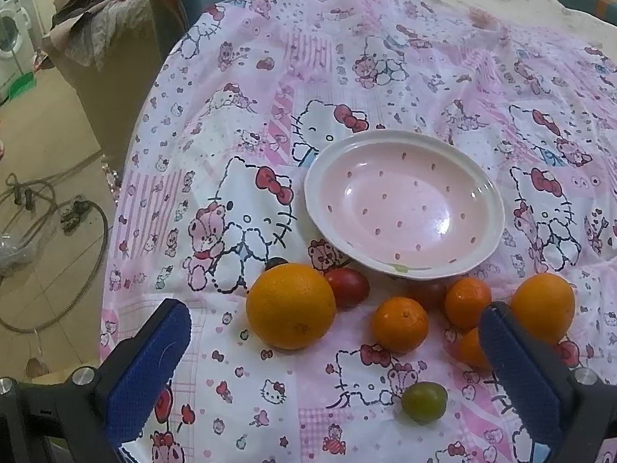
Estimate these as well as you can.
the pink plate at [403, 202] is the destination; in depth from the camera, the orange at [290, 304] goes farther
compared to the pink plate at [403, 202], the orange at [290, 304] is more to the left in this shot.
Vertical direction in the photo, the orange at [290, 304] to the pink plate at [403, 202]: up.
